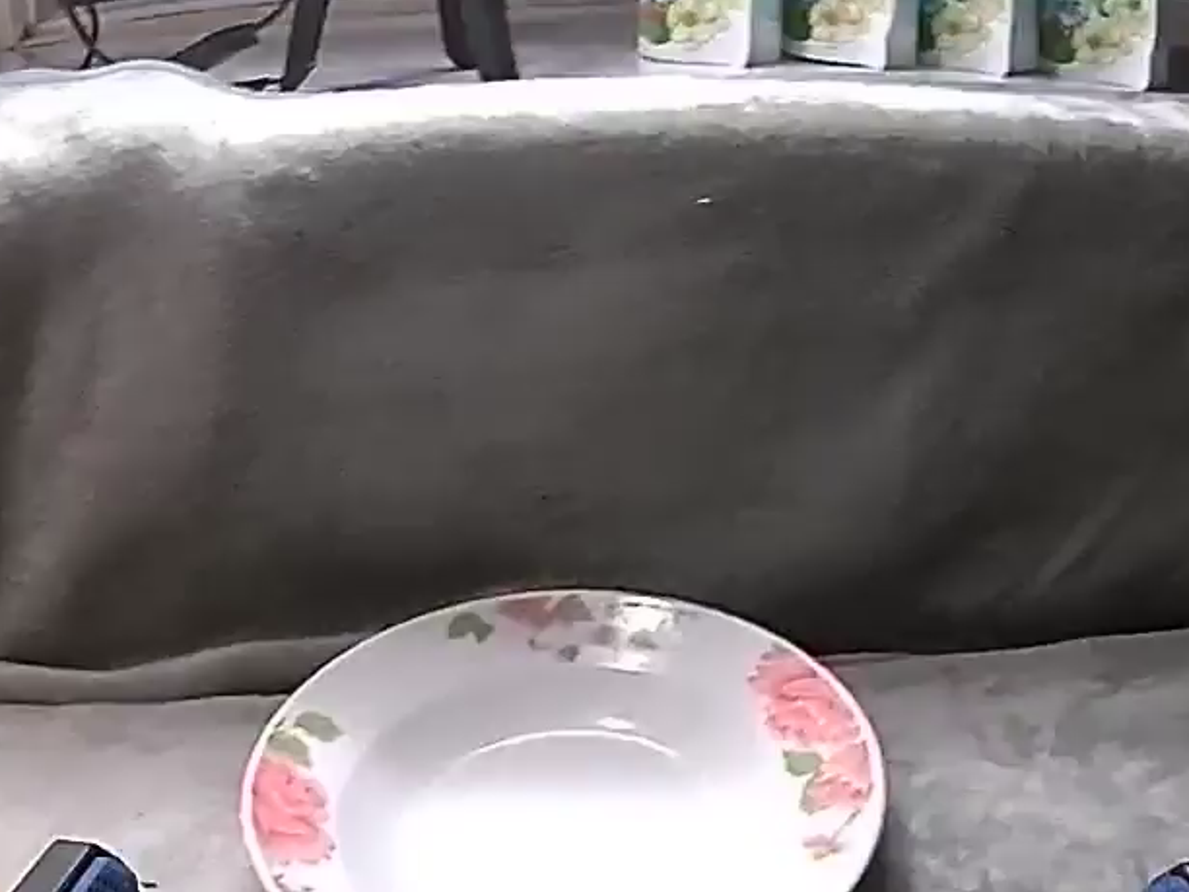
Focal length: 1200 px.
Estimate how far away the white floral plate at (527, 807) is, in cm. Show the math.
Physical span ~ 17.6 cm
Opposite edges: (245, 807), (883, 807)
Apparent span = 883 - 245 = 638 px
Depth = focal length * physical span / apparent span = 1200 * 17.6 / 638 = 33.1 cm
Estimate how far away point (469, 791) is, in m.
0.35
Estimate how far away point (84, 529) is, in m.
0.39
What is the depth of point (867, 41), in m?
0.50
